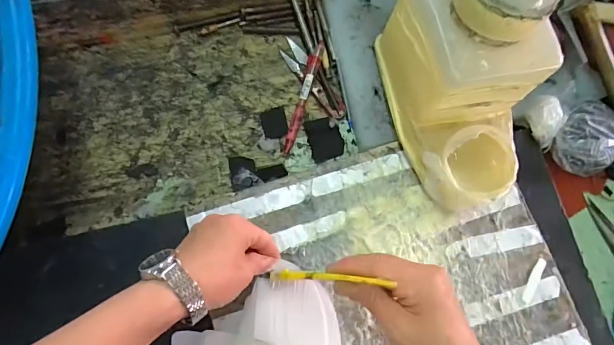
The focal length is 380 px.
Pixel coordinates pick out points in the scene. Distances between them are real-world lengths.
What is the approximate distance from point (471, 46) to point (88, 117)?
404 mm

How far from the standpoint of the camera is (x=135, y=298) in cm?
24.3

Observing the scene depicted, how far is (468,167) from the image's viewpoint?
0.38 m

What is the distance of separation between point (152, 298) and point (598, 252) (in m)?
0.47

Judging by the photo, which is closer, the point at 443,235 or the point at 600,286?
the point at 443,235

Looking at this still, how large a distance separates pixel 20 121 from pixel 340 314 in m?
0.30

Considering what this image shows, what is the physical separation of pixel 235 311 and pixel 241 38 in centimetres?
31.5

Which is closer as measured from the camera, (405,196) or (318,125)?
(405,196)

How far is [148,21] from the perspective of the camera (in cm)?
45.1

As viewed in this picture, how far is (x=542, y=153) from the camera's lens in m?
0.42

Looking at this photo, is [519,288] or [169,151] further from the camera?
[169,151]

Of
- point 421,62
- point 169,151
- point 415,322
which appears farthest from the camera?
point 169,151

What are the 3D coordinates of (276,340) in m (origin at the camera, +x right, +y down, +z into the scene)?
(-0.028, 0.151, 0.341)

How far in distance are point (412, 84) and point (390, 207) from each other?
0.407 ft

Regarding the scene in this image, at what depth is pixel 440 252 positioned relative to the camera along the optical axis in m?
0.39

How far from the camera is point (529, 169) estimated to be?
421 mm

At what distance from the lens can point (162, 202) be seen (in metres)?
0.41

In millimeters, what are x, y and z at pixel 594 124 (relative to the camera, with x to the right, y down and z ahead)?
(308, -51, 407)

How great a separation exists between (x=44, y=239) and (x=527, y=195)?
52.1 cm

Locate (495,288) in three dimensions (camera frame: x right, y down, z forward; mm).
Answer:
(188, 116, 381)

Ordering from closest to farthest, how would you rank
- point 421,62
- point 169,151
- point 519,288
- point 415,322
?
point 415,322, point 421,62, point 519,288, point 169,151

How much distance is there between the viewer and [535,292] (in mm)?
384

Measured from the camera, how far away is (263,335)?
34.0 centimetres
